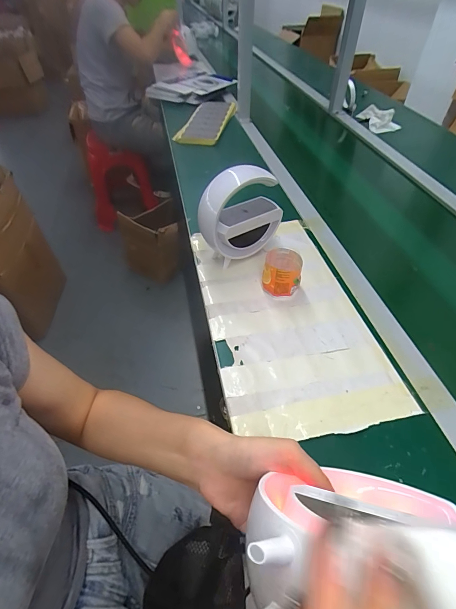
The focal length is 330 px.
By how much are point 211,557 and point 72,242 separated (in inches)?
75.90

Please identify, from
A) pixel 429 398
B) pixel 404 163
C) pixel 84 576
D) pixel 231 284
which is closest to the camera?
pixel 84 576

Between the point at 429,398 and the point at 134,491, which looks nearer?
the point at 429,398

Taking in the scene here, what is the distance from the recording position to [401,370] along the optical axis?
1.483ft

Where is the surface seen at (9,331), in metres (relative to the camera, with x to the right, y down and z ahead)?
(-0.186, 0.023, 0.277)

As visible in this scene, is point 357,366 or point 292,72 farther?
point 292,72

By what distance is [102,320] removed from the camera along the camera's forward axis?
1.583m

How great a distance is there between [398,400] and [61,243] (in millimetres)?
2073

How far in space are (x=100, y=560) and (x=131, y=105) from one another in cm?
175.1

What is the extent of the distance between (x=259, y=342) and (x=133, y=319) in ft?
3.857

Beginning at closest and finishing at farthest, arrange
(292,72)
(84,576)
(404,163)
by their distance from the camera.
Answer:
1. (84,576)
2. (404,163)
3. (292,72)

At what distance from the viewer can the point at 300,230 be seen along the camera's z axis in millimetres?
678

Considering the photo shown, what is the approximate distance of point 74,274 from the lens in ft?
5.983

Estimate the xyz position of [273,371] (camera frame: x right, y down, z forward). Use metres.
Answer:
(0.063, 0.093, 0.450)

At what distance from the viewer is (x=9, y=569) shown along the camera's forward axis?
21.9cm

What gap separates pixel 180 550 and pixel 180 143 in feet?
3.363

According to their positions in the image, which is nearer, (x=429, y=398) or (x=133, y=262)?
(x=429, y=398)

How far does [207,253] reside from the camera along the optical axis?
0.624 m

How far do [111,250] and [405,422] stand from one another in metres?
1.718

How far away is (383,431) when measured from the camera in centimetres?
39.1

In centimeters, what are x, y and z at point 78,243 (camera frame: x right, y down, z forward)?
(-89.3, -36.5, 194.5)

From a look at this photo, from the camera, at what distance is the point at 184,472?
28.0cm

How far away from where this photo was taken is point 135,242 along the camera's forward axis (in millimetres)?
1561
